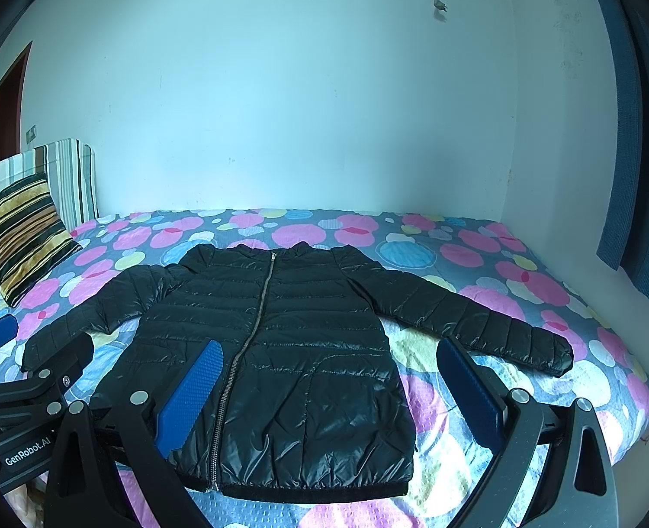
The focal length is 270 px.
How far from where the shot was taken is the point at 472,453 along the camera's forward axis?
0.213 m

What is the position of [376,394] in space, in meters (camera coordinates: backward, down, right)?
(-0.291, 0.158, 0.062)

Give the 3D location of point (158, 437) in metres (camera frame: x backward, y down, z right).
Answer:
(-0.053, 0.050, -0.049)

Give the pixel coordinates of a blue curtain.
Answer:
(639, 194)

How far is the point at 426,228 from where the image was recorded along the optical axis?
837 millimetres

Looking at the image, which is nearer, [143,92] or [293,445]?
[293,445]

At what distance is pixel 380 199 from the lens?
0.946 metres

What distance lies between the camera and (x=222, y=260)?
56.8 centimetres

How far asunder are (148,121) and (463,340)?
1240 millimetres

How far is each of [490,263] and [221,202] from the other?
3.117 ft

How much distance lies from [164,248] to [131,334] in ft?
1.196

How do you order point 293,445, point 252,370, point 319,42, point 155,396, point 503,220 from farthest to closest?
point 503,220
point 319,42
point 252,370
point 293,445
point 155,396

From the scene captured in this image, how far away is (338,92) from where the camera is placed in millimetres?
771

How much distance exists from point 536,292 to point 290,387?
623 millimetres

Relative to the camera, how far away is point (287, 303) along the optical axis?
0.455 meters

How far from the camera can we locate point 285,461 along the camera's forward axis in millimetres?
196

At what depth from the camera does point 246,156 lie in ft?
2.878

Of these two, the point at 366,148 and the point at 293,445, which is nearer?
the point at 293,445
